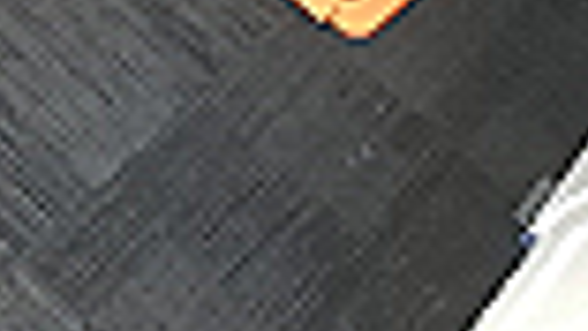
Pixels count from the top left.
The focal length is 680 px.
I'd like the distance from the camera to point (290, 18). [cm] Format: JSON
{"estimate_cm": 119.3}
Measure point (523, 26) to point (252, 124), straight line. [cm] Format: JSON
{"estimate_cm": 60.1}
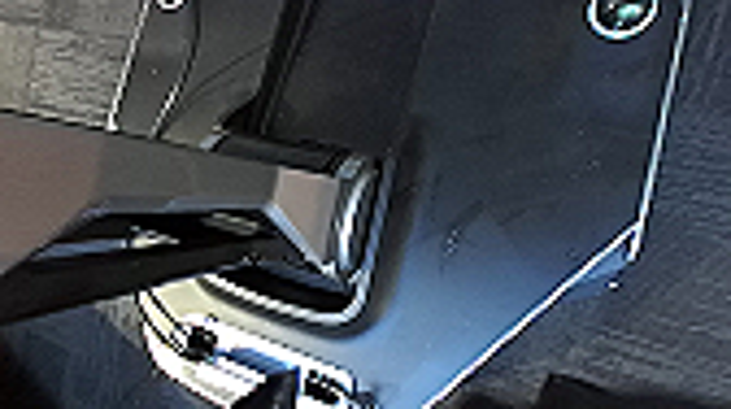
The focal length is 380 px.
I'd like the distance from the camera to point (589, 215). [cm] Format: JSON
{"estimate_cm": 34.7}
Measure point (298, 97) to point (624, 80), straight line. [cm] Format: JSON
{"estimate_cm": 35.0}
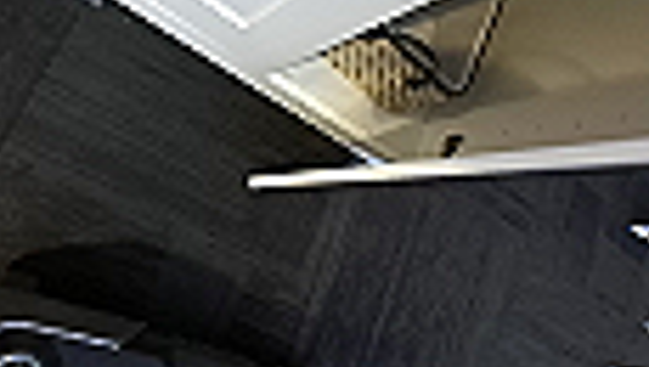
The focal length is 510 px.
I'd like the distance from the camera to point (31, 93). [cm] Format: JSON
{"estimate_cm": 75.0}
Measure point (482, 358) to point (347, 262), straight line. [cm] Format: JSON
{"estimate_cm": 50.7}
